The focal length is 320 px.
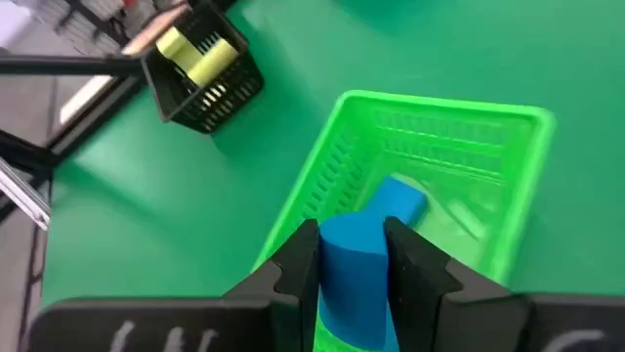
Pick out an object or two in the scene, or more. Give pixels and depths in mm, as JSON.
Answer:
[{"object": "blue block", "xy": [354, 266], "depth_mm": 87}, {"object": "black bin", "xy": [204, 96], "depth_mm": 295}]

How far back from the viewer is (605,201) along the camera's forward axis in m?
0.163

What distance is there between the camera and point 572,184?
0.568ft

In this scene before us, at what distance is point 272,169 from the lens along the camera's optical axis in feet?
0.921

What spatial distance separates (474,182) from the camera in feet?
0.631

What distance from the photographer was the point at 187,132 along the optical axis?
14.34 inches

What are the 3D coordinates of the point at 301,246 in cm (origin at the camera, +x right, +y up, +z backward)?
(-0.3, -1.8, -8.2)

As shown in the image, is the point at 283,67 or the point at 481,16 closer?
the point at 481,16

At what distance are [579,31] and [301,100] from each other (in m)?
0.212

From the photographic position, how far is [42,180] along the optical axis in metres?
0.475

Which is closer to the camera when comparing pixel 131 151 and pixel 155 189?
pixel 155 189

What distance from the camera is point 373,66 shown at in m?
0.279

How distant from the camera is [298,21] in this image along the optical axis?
356 millimetres

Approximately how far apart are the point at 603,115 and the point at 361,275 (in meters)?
0.191

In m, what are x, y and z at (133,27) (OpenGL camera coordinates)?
(-1.249, 1.031, -2.157)

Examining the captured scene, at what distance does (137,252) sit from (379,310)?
0.303 meters

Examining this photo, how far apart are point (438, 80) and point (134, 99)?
42.5cm

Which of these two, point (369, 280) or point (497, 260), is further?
point (497, 260)
